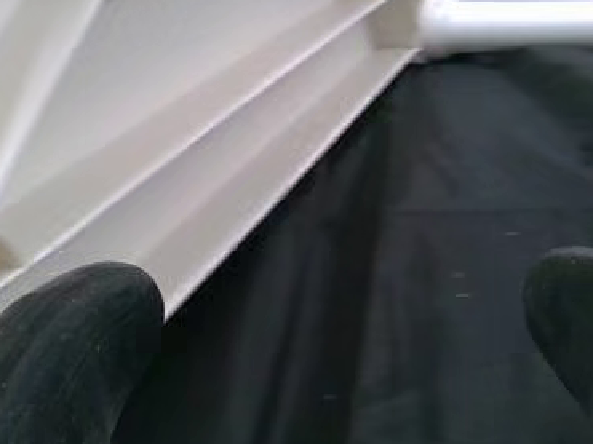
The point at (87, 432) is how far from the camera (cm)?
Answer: 7.4 cm
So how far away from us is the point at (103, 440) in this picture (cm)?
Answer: 8.0 cm
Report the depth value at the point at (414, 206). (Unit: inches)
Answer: 11.9 in
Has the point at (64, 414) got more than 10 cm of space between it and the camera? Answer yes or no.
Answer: no
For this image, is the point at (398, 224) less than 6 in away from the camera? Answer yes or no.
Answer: no
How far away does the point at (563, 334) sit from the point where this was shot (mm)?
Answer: 92 mm
